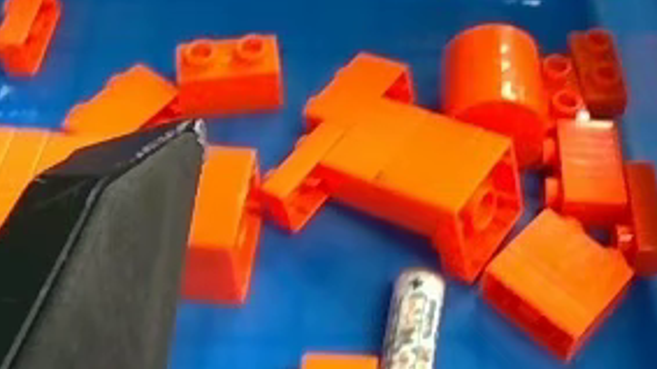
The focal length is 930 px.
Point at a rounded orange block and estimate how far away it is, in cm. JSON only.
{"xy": [495, 91], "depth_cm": 25.5}
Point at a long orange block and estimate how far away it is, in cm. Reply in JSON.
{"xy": [558, 284], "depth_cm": 23.3}
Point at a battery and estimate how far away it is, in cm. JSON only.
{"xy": [407, 358], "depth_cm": 21.6}
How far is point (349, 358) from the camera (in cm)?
21.5
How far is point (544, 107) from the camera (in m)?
0.261
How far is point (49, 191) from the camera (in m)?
0.077
